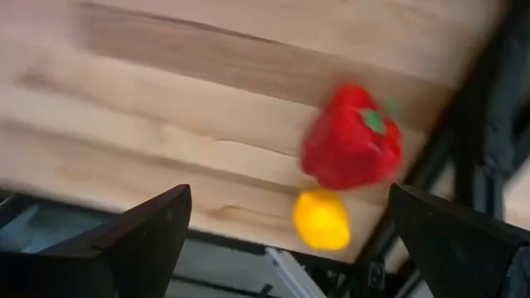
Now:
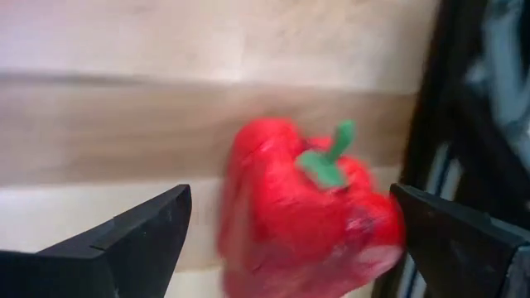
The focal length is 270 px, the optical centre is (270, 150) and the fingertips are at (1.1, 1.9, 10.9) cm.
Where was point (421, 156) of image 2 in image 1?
[438, 130]
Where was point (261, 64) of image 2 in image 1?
[346, 47]
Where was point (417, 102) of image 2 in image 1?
[451, 94]
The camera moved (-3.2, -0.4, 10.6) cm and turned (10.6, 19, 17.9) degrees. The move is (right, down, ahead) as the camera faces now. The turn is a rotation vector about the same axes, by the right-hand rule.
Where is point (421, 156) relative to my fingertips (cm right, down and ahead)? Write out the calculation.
Same point in image 1: (438, 130)
Lens distortion: small
With the camera's turn undone = (438, 130) rotated by (-10.6, -19, -17.9) degrees = (327, 148)
Disparity in x = 327 - 421 = -94 px
Pixels from centre = 327 - 270 = 57 px
Depth = (focal length * move right - pixels from centre * move ahead) / disparity = (270 * (-3.2) - 57 * 10.6) / (-94) = (-864 - 604.2) / (-94) = -1468.2 / (-94) = 15.6 cm
Right of the camera = (x - centre x) * depth / focal length = (421 - 270) * 15.6 / 270 = 8.7 cm
Down from the camera = (y - centre y) * depth / focal length = (156 - 150) * 15.6 / 270 = 0.3 cm
Offset = (right, down, depth) - fingertips = (8.7, 0.3, 15.6) - (1.1, 1.9, 10.9) = (7.6, -1.6, 4.7) cm
Between the fingers? no
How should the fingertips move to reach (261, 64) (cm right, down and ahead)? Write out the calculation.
Same point in image 1: (346, 47)
Lens distortion: small
With the camera's turn undone = (346, 47) rotated by (-10.6, -19, -17.9) degrees = (229, 99)
Disparity in y = 99 - 64 = 35 px
Pixels from centre = 99 - 150 = -51 px
Depth = (focal length * move down - pixels from centre * move ahead) / disparity = (270 * (-0.4) - (-51) * 10.6) / 35 = (-108 - (-540.6)) / 35 = 432.6 / 35 = 12.4 cm
Right of the camera = (x - centre x) * depth / focal length = (261 - 270) * 12.4 / 270 = -0.4 cm
Down from the camera = (y - centre y) * depth / focal length = (64 - 150) * 12.4 / 270 = -3.9 cm
Offset = (right, down, depth) - fingertips = (-0.4, -3.9, 12.4) - (1.1, 1.9, 10.9) = (-1.5, -5.8, 1.5) cm
Between the fingers? no
